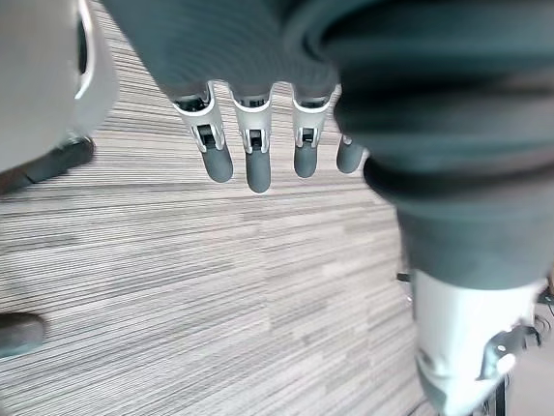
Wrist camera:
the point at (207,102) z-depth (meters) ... 0.119
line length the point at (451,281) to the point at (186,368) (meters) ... 0.672
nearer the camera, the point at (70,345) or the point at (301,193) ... point at (70,345)
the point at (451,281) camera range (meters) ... 0.061
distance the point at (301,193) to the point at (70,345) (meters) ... 0.586
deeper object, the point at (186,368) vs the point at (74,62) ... point at (186,368)
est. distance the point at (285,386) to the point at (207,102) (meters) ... 0.818
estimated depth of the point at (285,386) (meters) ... 0.754
